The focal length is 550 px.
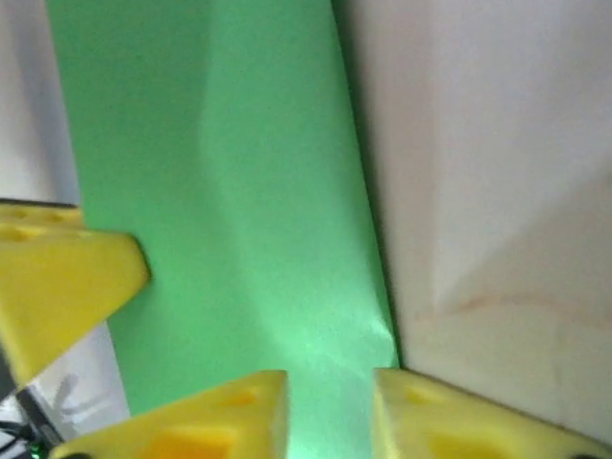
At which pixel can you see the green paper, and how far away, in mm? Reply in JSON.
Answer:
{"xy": [217, 119], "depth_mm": 107}

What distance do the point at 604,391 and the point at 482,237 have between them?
0.023 metres

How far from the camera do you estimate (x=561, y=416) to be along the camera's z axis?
7.0 cm

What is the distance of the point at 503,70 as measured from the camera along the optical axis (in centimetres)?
6.0

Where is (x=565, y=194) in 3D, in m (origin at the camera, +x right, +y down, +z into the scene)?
(0.029, -0.004, 0.060)

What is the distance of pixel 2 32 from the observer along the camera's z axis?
8.22 inches

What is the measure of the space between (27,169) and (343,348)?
20.2 centimetres

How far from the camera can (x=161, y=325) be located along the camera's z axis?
0.527ft

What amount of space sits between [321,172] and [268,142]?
1.4 cm

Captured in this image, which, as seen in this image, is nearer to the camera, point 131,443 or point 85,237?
point 131,443

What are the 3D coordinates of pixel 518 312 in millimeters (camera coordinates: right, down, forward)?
(27, 11, 70)

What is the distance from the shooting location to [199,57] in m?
0.105

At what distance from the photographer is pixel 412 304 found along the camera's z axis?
0.276ft

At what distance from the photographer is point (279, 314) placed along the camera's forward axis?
0.114 m

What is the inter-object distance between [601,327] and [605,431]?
1.4 centimetres

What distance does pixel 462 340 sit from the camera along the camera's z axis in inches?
3.10

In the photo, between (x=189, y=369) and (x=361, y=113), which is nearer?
(x=361, y=113)

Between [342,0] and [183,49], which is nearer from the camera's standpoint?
[342,0]
